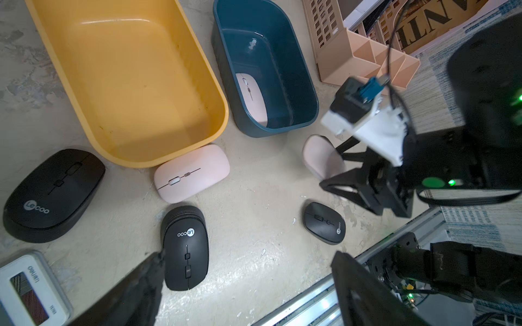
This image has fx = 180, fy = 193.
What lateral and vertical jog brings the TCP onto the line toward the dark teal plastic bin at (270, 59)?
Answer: 3.8 cm to the right, 8.9 cm up.
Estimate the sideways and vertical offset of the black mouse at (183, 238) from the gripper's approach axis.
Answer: 8.8 cm to the left, 10.0 cm down.
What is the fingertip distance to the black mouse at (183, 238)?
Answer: About 16.7 cm.
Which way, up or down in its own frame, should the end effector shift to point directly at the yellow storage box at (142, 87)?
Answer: Up.
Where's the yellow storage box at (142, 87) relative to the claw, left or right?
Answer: Left.
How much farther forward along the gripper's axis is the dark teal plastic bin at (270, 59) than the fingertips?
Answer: About 39.4 cm.
